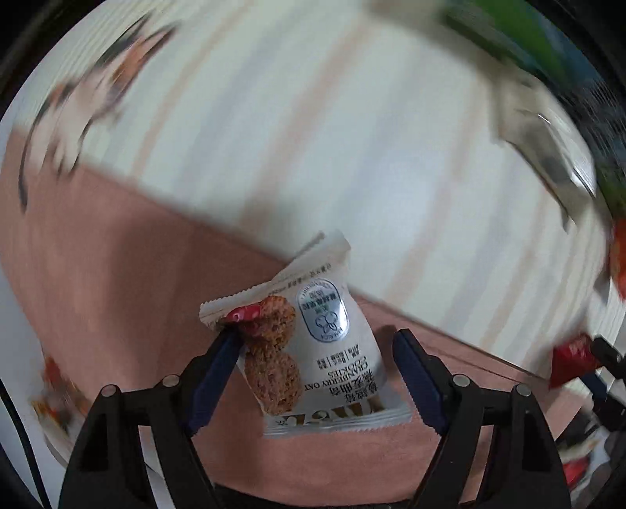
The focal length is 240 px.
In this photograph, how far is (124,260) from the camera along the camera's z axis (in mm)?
117

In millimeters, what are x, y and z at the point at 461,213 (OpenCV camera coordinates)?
(82, -29, 115)

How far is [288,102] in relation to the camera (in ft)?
0.34

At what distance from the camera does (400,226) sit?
0.12 m

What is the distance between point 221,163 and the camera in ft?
0.36

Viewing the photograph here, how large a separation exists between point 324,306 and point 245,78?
0.13 metres

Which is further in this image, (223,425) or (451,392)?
(223,425)

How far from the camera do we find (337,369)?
0.10 meters

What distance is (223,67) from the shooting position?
0.326ft

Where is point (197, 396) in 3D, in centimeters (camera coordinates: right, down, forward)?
(-3.9, 4.3, 6.3)

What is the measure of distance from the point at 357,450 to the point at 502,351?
131 mm

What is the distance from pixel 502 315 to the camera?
12.6cm

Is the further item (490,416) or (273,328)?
(273,328)

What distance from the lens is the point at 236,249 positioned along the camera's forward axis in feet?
0.39

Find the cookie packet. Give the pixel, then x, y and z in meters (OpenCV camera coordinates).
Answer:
(313, 337), at (-0.001, 0.031, 0.101)

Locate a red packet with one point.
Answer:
(573, 358)

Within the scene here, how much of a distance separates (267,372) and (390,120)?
144 mm

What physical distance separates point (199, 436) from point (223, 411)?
48 mm

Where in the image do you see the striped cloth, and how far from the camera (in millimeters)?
[313,137], 109 millimeters

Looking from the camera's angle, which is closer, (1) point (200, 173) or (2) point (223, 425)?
(1) point (200, 173)
